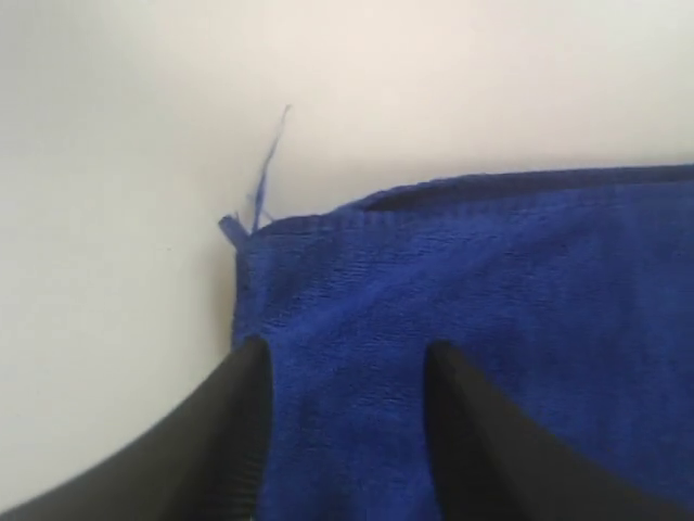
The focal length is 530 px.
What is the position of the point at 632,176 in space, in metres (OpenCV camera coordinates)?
(0.100, -0.022, 0.187)

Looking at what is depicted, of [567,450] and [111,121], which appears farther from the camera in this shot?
[111,121]

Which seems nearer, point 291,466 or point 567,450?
point 567,450

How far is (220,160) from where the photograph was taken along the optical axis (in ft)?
0.625

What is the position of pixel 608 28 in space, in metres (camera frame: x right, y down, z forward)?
(0.093, -0.074, 0.190)

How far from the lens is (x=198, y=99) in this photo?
0.622 ft

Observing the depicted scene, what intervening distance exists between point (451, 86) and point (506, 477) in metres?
0.149

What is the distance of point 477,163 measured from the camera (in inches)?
7.50

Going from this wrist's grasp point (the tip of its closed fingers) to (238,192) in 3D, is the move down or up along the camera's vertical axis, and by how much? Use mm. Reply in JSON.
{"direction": "up", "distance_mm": 48}

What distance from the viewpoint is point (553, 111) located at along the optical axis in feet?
0.624

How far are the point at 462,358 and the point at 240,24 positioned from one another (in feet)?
0.468

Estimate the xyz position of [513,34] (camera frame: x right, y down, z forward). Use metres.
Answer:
(0.059, -0.072, 0.190)

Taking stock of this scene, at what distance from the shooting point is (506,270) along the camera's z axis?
0.180 metres

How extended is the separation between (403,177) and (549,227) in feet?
0.171

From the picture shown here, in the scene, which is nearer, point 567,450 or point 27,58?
point 567,450

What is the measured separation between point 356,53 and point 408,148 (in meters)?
0.038

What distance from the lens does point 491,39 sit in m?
0.191

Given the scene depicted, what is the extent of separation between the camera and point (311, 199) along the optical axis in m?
0.191

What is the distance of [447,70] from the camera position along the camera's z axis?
0.190 metres

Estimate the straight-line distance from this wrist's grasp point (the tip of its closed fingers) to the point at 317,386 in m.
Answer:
0.053

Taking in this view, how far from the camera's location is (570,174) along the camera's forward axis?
18.9 centimetres

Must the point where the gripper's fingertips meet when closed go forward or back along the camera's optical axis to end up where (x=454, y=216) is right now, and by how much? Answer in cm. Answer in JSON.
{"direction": "forward", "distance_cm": 5.2}

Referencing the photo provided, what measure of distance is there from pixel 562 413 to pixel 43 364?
0.582 feet

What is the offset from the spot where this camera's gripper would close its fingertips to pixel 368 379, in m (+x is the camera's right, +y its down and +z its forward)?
(0.008, 0.013, 0.051)

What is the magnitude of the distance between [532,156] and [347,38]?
3.06 inches
